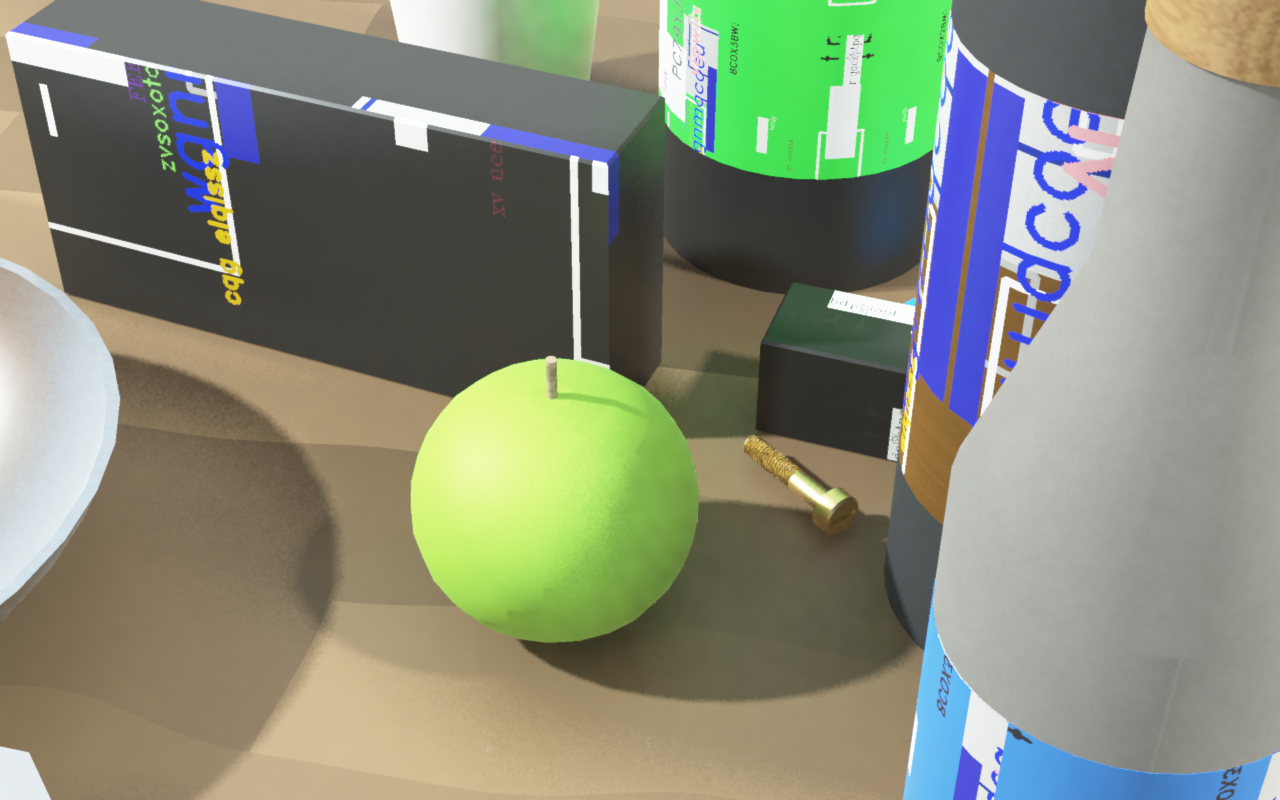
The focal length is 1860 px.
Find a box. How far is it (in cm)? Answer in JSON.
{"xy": [345, 191], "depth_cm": 47.9}
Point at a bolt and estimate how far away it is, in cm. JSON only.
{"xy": [824, 502], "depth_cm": 46.0}
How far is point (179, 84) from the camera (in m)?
0.479
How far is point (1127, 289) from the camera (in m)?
0.234
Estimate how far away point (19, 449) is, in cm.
46.6
